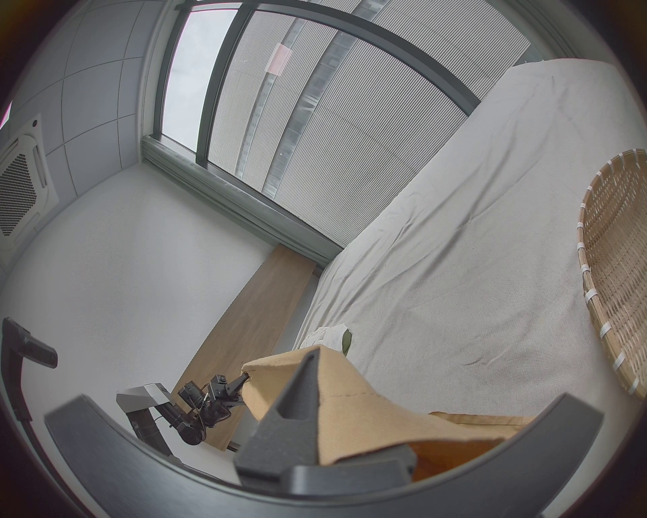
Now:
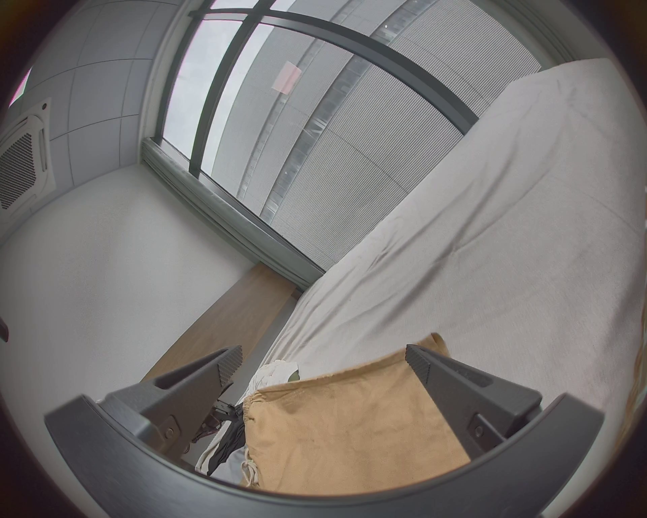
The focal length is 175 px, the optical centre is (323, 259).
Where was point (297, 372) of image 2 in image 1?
[348, 331]
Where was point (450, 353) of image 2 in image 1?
[477, 285]
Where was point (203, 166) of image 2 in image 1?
[210, 156]
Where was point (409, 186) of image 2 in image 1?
[418, 163]
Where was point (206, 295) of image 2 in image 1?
[234, 281]
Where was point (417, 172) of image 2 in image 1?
[425, 150]
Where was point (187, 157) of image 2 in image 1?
[192, 149]
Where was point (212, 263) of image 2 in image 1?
[234, 250]
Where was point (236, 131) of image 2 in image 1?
[243, 119]
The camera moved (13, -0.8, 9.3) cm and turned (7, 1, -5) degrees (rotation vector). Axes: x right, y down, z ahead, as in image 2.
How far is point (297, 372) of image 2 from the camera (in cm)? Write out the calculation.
Match in image 1: (348, 331)
Lens distortion: too large to triangulate
Estimated depth ≈ 45.9 cm
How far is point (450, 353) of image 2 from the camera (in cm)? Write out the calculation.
Match in image 1: (477, 285)
Lens distortion: too large to triangulate
Estimated depth ≈ 15.5 cm
